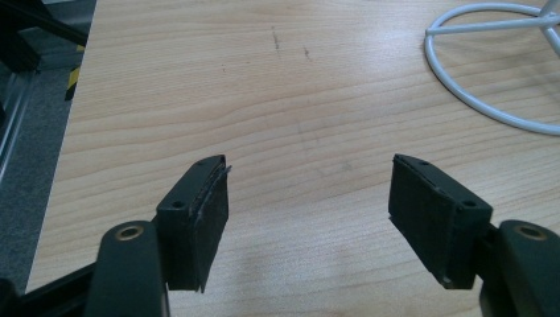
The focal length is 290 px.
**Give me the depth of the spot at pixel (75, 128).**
185 millimeters

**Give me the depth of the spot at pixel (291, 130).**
180 millimeters

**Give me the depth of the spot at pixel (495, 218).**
145 millimeters

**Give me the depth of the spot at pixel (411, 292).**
129 millimeters

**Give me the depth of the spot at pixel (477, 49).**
216 millimeters

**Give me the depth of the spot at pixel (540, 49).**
214 millimeters

